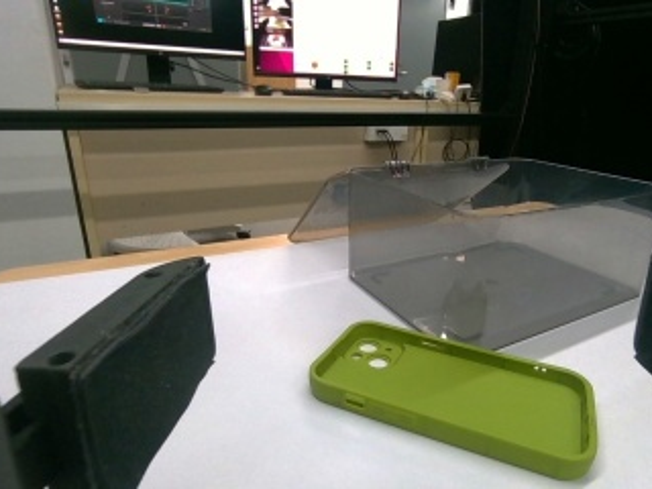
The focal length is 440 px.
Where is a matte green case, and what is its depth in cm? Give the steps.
Pixel: (502, 404)
Edges: (329, 350), (595, 434)
Span in the image = √((595 − 329)² + (434 − 350)²) = 279 px
Real span ≈ 15.2 cm
Distance = focal length × real span ÷ span in the image = 440 × 15.2 ÷ 279 = 24.0 cm
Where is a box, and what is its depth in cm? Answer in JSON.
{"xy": [502, 245], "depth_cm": 26.9}
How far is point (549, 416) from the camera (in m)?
0.239
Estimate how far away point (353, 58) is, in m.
1.860
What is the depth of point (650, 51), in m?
1.317
